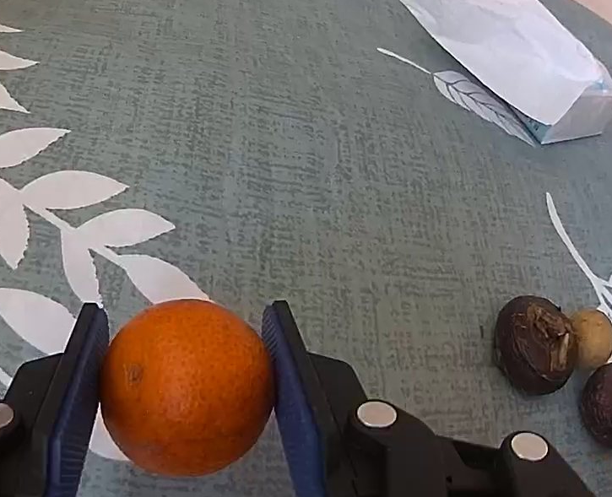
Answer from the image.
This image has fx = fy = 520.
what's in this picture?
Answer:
A gripper holds a round fruit over a leaf-patterned cloth, with a tissue box at the top right and some small round items at the right edge.
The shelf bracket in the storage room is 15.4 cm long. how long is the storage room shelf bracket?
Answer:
The shelf bracket is 15.4 cm long.
Estimate the camera's range to the spot at pixel (484, 358).
Answer:
0.199 metres from the camera.
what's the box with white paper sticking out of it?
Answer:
It looks like a tissue box.
distance camera the table at pixel (191, 100)
Answer:
About 0.221 metres from the camera.
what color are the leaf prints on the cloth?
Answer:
White or off-white
